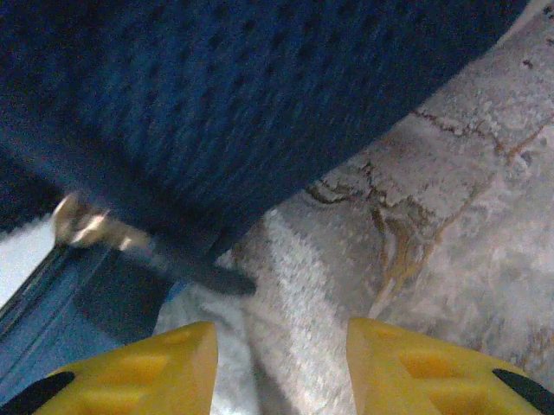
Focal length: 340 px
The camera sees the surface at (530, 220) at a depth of 10.3 centimetres.
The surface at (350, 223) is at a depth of 13.3 centimetres.
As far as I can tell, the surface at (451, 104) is 12.3 centimetres from the camera.
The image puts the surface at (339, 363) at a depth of 12.2 centimetres.
